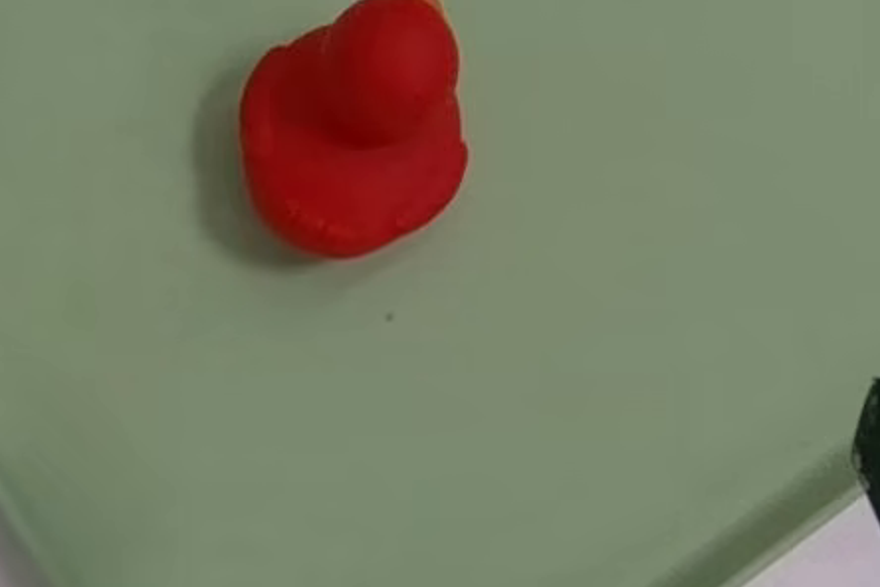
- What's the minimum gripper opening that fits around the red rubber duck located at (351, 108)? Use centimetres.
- 4.3 centimetres.
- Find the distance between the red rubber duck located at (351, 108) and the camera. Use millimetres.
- 239 millimetres.
